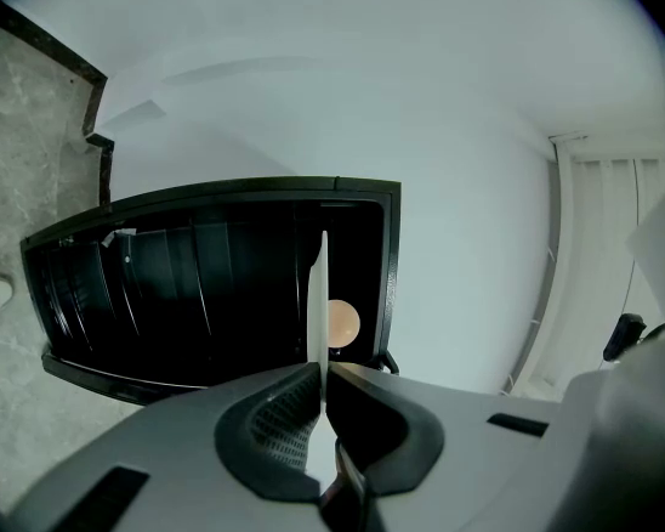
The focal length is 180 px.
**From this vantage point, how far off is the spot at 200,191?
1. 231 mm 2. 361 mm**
1.

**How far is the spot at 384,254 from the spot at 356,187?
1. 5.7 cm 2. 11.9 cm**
2.

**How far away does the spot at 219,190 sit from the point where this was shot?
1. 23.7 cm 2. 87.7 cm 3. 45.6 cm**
1.

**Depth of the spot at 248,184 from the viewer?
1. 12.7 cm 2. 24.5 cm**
2.

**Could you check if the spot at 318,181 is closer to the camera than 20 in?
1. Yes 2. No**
1.

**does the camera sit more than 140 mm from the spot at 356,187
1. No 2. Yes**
2.

